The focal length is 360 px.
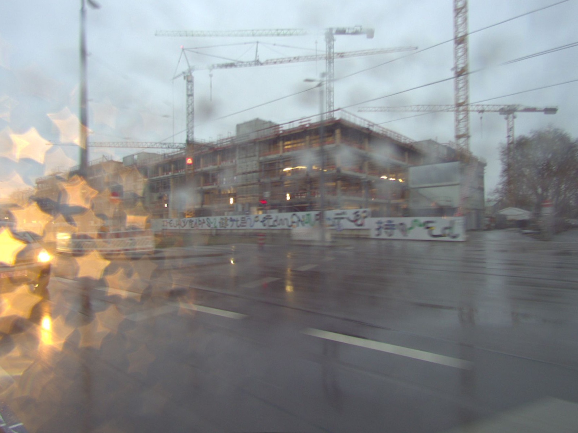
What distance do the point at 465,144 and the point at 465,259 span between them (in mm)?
33779

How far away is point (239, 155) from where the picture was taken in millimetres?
65670

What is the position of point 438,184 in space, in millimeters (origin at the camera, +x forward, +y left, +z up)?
(46059, -18643, 3872)

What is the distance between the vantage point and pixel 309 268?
1128cm

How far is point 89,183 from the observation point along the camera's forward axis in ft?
53.5

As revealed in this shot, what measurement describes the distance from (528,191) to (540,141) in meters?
3.93

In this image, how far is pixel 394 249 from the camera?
34753 mm

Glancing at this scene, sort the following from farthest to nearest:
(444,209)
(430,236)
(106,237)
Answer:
(444,209) > (430,236) > (106,237)

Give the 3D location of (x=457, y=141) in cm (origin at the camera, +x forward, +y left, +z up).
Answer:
(6033, -2755, 1197)

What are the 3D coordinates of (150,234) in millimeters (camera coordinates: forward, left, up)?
(15697, 6135, -784)

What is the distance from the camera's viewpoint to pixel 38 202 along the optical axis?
27.0 ft

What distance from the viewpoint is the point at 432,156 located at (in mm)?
80583

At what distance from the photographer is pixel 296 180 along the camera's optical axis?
55.7 m

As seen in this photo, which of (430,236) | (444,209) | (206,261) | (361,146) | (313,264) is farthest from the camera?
(361,146)

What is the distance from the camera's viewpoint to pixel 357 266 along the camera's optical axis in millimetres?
12166

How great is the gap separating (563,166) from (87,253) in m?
33.7

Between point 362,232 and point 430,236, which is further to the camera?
point 362,232

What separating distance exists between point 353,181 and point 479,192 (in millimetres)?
17468

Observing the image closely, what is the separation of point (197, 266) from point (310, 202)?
43724mm

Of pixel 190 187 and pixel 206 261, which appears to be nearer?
pixel 206 261

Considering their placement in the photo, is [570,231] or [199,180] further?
[199,180]

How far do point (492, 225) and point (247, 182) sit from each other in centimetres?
3990

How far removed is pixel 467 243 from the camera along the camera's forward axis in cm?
3073
